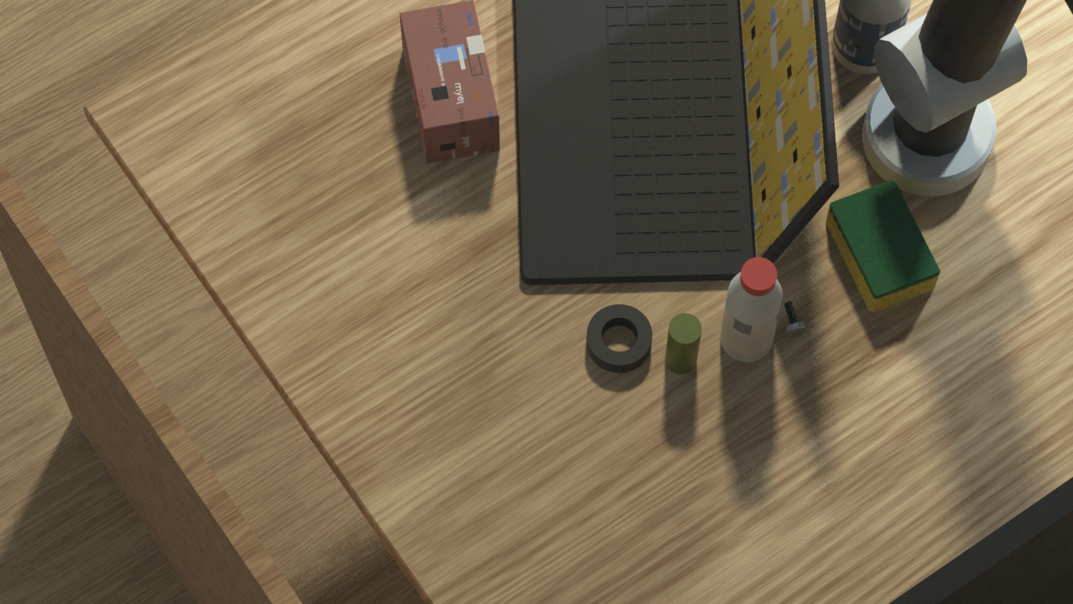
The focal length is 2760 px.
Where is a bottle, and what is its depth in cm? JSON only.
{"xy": [751, 311], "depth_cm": 232.6}
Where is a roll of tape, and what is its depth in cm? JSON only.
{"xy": [627, 320], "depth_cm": 242.1}
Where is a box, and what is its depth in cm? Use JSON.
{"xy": [450, 81], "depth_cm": 244.9}
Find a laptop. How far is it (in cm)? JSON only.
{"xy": [668, 136], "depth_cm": 249.4}
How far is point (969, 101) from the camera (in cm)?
234.3
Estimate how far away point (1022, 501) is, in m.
2.374
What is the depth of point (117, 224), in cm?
318.8
